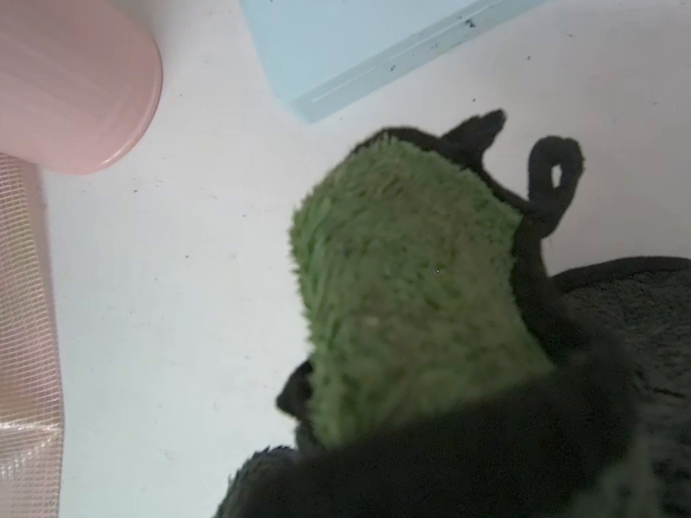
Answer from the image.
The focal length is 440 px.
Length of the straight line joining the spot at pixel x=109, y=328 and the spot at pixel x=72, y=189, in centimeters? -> 7.7 cm.
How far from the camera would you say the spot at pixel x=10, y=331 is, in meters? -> 0.265 m.
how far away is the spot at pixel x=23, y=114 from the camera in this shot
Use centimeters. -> 21.3 cm.
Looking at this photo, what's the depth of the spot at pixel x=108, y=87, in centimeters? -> 23.0 cm.
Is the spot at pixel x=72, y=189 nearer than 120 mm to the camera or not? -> No.
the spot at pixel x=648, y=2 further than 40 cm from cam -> No.
